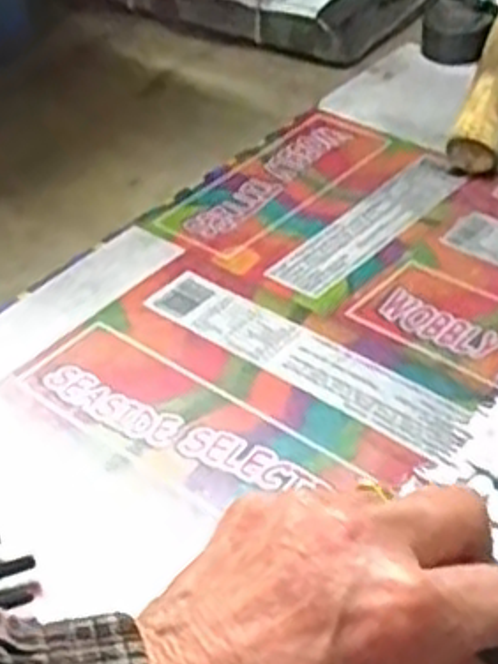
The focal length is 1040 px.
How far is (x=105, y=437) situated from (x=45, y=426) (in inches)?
0.95

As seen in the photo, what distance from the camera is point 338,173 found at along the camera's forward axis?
52.3 centimetres

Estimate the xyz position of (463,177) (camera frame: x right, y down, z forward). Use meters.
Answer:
(0.102, -0.073, 0.515)

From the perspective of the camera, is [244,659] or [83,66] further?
[83,66]

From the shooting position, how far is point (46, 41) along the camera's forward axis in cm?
65.2

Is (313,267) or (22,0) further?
(22,0)

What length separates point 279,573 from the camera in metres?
0.247

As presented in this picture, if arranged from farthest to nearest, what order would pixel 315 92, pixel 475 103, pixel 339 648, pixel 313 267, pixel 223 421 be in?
pixel 315 92 > pixel 475 103 > pixel 313 267 > pixel 223 421 > pixel 339 648

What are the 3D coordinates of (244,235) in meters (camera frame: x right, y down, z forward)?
(-0.002, -0.045, 0.493)

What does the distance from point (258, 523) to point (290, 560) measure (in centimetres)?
2.2

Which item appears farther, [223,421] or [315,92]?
[315,92]

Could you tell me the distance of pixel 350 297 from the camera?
1.472 ft

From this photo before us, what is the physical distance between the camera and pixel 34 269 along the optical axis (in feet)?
1.541

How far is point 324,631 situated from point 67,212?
317 millimetres

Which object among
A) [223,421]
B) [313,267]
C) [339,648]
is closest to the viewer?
[339,648]

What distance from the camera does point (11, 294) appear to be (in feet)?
1.504

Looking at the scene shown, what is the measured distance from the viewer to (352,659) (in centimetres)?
23.2

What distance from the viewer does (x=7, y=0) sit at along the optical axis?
24.43 inches

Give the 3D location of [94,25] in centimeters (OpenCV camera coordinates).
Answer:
(-9.8, -19.3, 67.0)

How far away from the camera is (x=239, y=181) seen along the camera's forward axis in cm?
52.3

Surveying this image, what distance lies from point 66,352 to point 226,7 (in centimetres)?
30.6

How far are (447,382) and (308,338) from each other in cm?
6.0
